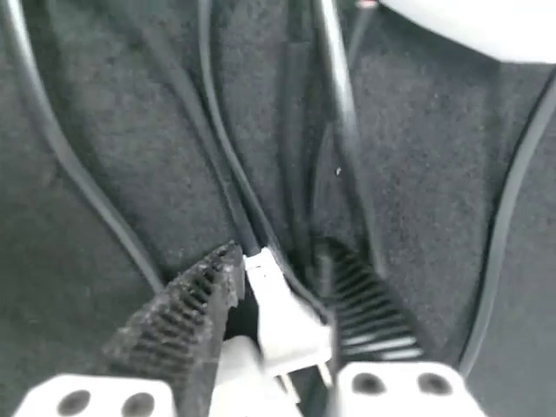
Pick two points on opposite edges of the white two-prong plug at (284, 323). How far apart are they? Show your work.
Real size ≈ 1.9 cm
Edge pixels: (258, 330), (317, 316)
Size in pixels = √((317 − 258)² + (330 − 316)²) = 61 px
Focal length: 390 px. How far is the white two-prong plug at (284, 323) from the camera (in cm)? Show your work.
Depth = focal length × real size / size in pixels = 390 × 1.9 / 61 = 12.1 cm
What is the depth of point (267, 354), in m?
0.13
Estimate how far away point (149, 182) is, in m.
0.10
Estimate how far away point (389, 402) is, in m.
0.07
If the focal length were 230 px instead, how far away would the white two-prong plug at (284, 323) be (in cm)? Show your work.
Depth = focal length × real size / size in pixels = 230 × 1.9 / 61 = 7.2 cm
